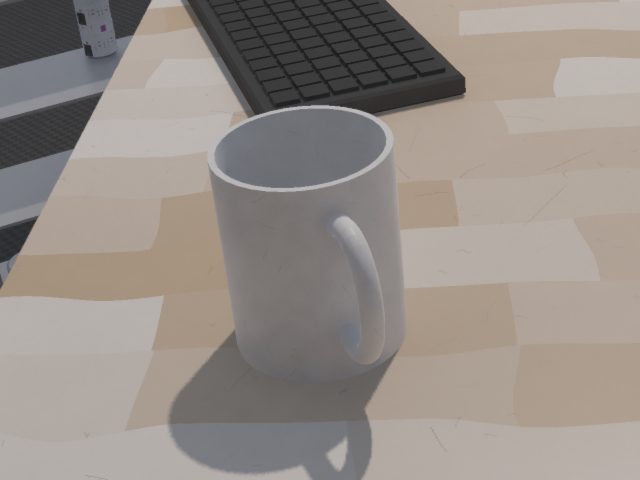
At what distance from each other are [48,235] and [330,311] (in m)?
0.220

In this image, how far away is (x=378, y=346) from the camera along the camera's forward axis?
492mm

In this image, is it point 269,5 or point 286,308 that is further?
point 269,5

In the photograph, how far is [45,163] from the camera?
2.027 m

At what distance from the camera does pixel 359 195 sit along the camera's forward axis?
0.500 metres

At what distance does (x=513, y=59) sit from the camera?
0.816 m

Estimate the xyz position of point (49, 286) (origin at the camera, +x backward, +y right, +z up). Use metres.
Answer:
(-0.629, -0.138, -0.024)

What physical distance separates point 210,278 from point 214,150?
110mm

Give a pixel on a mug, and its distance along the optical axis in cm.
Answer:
[308, 240], 50.1 cm

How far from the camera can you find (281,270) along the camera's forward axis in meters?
0.511

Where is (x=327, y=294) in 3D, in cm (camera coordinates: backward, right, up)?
(-51.6, 0.3, -2.3)

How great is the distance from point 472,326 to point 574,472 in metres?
0.106

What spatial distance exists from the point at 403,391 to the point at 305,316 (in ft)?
0.176

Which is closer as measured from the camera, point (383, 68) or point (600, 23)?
point (383, 68)

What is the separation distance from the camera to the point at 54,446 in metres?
0.519

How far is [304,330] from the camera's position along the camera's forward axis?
1.722 feet

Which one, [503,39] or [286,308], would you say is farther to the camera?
[503,39]

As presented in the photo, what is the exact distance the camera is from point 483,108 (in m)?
0.757
